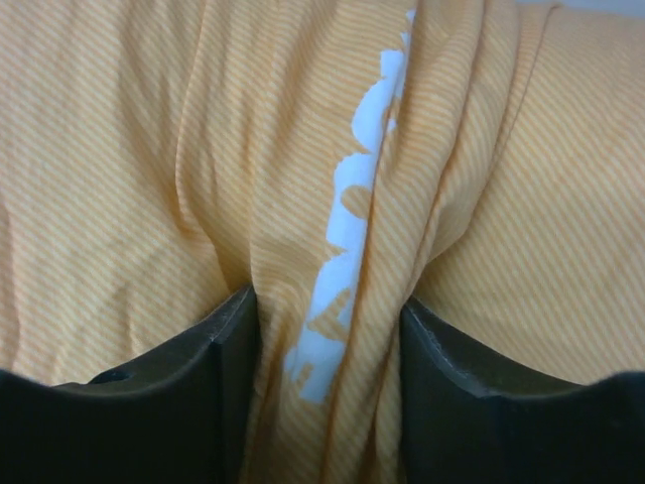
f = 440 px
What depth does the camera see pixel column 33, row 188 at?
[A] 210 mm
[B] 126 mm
[B]
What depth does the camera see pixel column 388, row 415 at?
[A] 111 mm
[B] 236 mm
[A]
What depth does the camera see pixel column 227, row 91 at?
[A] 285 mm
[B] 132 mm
[B]
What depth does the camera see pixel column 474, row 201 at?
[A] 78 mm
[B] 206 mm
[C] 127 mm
[C]
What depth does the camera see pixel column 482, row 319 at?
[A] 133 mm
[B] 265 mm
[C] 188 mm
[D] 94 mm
[A]
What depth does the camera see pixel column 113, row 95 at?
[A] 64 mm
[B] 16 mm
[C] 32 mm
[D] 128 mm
[D]
